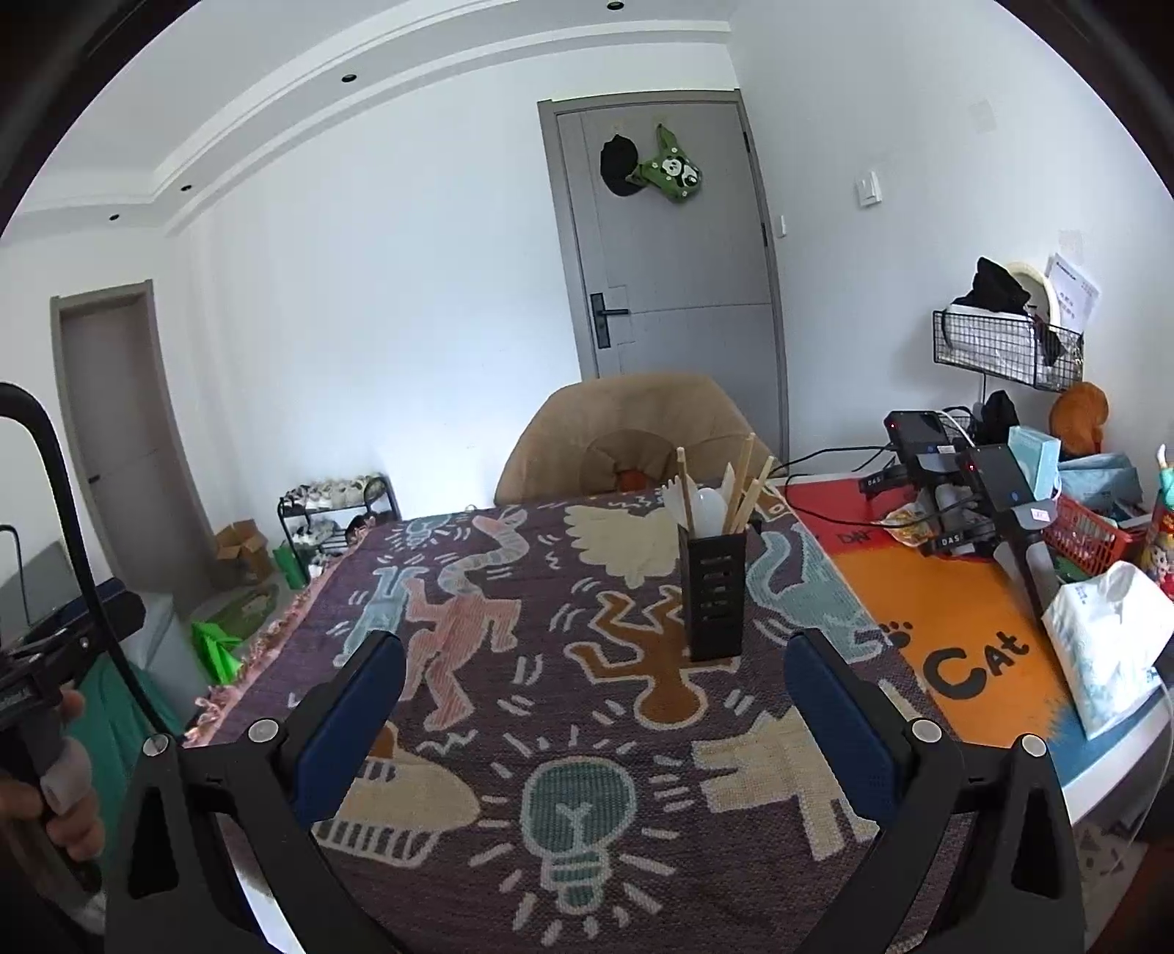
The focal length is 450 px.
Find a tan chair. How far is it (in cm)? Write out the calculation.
Location: (638, 429)
Edges: (515, 445), (747, 421)
Size in pixels = sqrt((747 - 515)^2 + (445 - 421)^2) = 233 px
Physical size ≈ 47.1 cm
Depth = focal length * physical size / size in pixels = 450 * 47.1 / 233 = 91.0 cm
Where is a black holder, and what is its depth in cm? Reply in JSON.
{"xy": [713, 596], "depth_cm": 34.7}
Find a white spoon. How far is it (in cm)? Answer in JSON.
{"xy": [708, 508], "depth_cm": 32.4}
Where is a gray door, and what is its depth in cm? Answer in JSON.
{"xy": [679, 242], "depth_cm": 160.0}
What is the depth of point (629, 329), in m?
1.763
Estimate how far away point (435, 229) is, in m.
1.594
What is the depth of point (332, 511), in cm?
202.7
